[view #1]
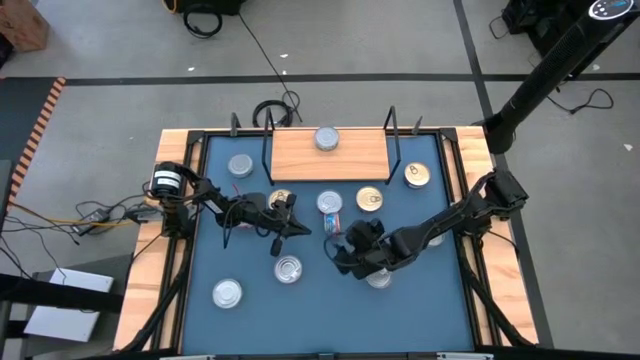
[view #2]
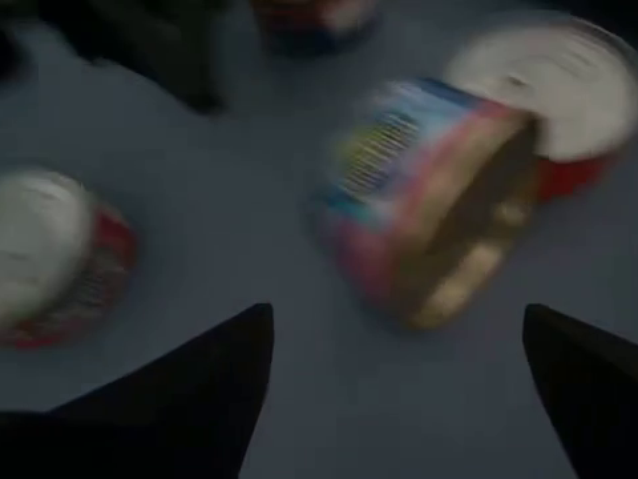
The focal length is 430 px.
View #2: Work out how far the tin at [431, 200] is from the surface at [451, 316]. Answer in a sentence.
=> In the real scene, the tin at [431, 200] and the surface at [451, 316] are separated by 80mm, point to point.
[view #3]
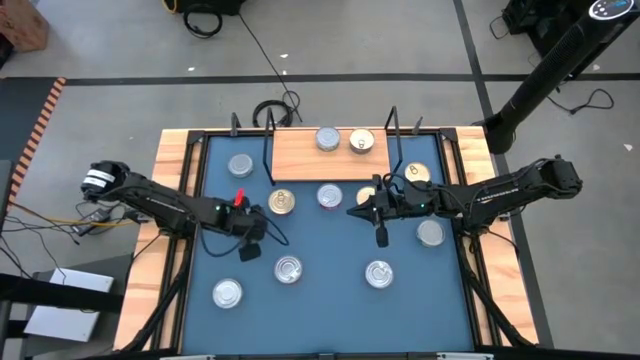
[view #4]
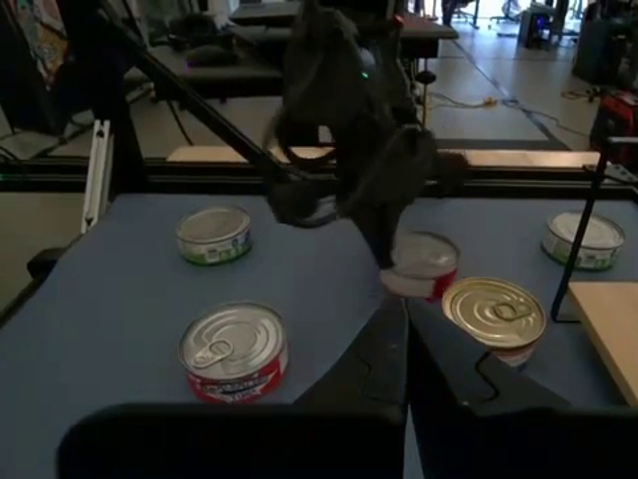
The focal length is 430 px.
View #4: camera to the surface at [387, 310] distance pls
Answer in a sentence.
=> The camera is separated from the surface at [387, 310] by 94mm.
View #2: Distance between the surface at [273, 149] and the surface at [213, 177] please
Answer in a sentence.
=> A straight line from the surface at [273, 149] to the surface at [213, 177] would be 37mm long.
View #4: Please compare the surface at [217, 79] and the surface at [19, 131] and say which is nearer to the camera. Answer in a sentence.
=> When the surface at [217, 79] and the surface at [19, 131] are compared by distance to the camera, the closer is the surface at [217, 79].
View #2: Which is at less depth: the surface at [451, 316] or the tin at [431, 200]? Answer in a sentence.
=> In the depth comparison of the surface at [451, 316] and the tin at [431, 200], the closer one is the tin at [431, 200].
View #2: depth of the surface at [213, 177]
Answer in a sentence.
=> The camera is separated from the surface at [213, 177] by 246mm.
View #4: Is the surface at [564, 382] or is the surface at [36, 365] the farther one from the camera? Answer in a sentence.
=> For the surface at [564, 382] versus the surface at [36, 365], the deeper object is the surface at [36, 365].
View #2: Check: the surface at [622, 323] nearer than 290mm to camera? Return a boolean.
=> true
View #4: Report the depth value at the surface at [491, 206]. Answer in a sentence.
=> The surface at [491, 206] sits 592mm from the camera.
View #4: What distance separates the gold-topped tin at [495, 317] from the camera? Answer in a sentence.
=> The depth of the gold-topped tin at [495, 317] is 353mm.
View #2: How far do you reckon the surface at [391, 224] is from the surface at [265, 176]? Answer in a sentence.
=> The surface at [265, 176] lies at a distance from the surface at [391, 224] of about 129mm.
